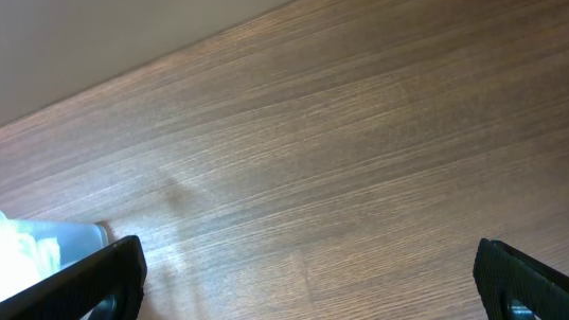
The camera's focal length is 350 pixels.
Q1. How far in front of the tool tip does the container at (x=35, y=240) sit along the approach axis, ignoring sideways offset, in centimetres? Round it.
A1. About 18 centimeters.

Q2. Is the target, the container at (x=35, y=240), left or right of where the fingers are?
A2. Left.

